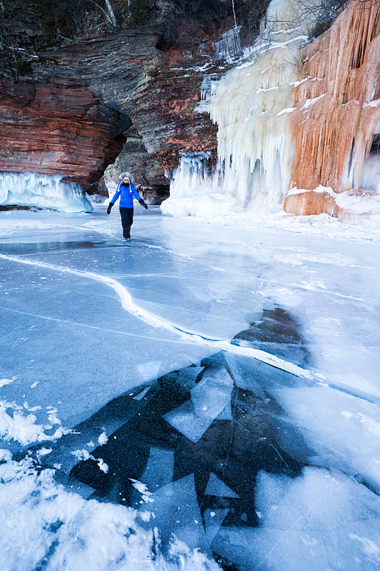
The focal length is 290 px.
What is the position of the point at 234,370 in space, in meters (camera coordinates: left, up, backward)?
(-0.23, -0.43, -1.47)

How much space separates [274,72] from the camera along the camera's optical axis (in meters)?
9.24

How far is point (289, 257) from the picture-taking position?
432 cm

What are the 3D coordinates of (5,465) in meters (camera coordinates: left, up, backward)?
(0.59, -0.57, -0.91)

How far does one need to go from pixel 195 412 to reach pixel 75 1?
16.9 meters

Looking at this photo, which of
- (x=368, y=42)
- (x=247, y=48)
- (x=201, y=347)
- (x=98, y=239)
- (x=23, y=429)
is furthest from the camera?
(x=247, y=48)

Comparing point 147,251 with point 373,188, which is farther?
point 373,188

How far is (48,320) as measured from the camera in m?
2.00

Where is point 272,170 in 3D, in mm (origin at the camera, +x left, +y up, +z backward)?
(-2868, 3992, -9961)

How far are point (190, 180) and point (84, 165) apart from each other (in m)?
5.67

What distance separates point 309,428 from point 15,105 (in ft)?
53.6

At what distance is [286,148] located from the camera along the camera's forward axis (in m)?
9.10

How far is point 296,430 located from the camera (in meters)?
1.11

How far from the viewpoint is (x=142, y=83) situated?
38.1 feet

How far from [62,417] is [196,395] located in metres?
0.55

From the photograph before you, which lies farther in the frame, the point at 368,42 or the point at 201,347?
the point at 368,42

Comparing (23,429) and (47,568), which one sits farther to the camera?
(23,429)

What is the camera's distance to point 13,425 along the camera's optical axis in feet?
3.51

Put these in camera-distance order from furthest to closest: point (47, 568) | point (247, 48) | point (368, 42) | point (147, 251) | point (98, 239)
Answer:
1. point (247, 48)
2. point (368, 42)
3. point (98, 239)
4. point (147, 251)
5. point (47, 568)

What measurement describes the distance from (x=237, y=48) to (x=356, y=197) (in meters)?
7.90

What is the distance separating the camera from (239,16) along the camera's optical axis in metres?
11.3

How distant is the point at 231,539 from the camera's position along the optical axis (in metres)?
0.74

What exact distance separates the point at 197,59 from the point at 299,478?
45.6ft
